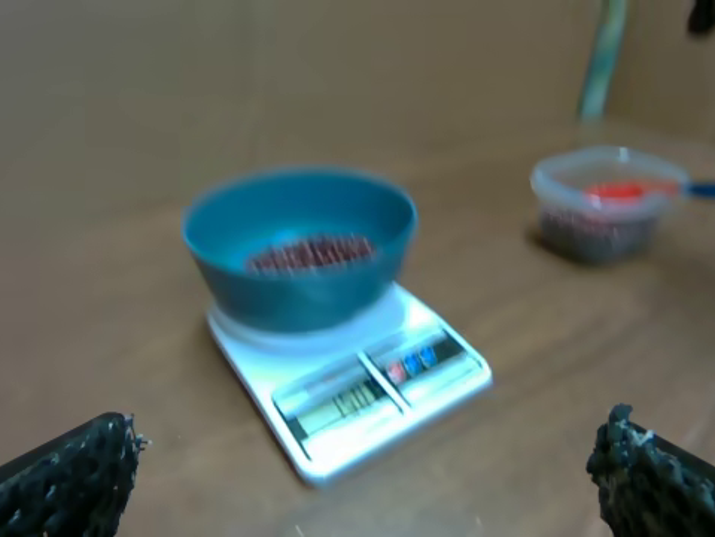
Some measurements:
Looking at this frame, how far are the fingertips from the bowl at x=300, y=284, in cm? Answer: 20.0cm
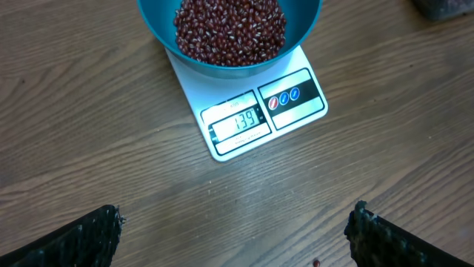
Looking at this frame, how far are the fingertips from the scale at x=297, y=118, in cm? Answer: 21.1cm
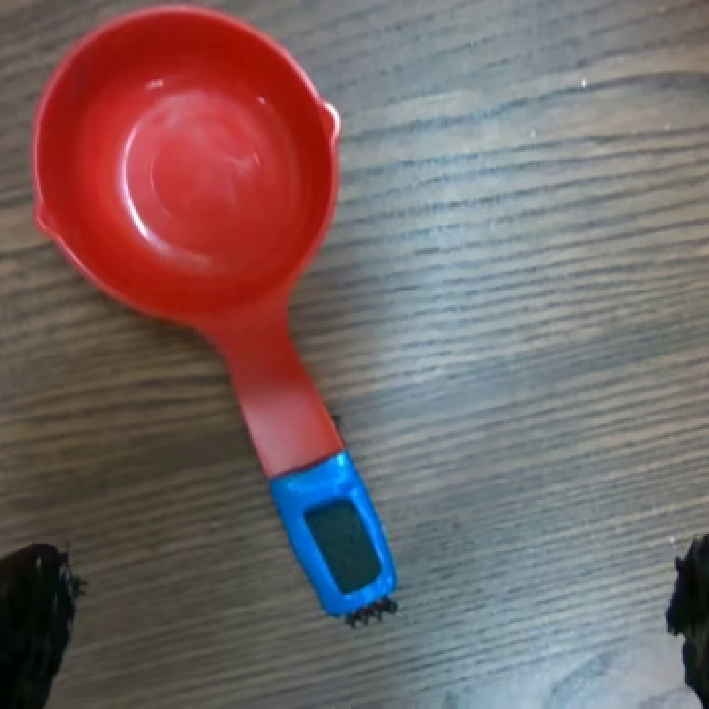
Looking at this frame, how far are the fingertips from the red scoop at x=190, y=168, in cm? Answer: 11.3cm
